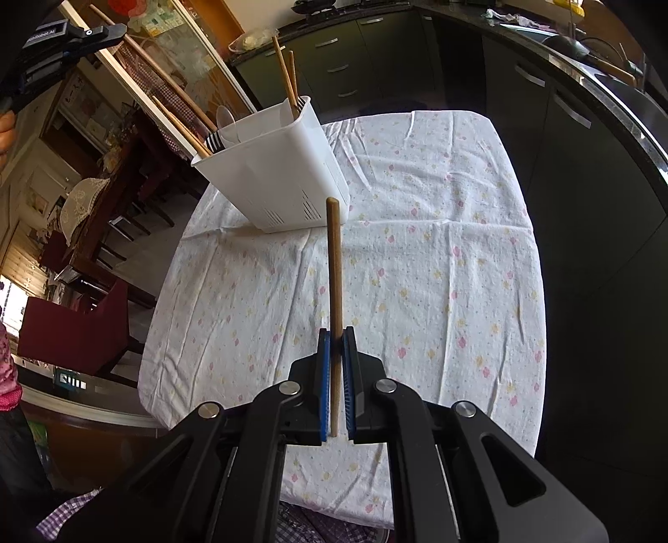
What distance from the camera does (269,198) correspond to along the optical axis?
11.43 inches

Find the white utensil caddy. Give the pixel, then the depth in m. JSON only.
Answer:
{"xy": [279, 176], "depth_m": 0.252}

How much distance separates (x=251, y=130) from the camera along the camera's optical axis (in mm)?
256

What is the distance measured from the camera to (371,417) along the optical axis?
71 millimetres

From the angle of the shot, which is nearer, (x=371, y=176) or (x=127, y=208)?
(x=371, y=176)

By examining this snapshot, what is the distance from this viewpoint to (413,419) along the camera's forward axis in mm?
64

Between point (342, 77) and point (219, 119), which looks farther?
point (342, 77)

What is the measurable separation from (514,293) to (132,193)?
293.7 cm

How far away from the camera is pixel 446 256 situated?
0.261 metres

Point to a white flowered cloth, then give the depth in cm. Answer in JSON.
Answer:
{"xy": [439, 259], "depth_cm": 26.3}

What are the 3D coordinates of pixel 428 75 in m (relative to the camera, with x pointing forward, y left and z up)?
(1.323, -0.693, 1.425)

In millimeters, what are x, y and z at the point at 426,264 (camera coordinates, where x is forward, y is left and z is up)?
(267, -103, 13)

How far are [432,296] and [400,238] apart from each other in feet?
0.256

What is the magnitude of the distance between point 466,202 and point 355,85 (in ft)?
5.719

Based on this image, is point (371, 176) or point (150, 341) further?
point (150, 341)

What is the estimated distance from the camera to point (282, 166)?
0.239 metres

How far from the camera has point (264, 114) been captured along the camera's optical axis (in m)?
0.238

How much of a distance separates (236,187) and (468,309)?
285 millimetres

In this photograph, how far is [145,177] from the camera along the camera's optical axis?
211.5 cm
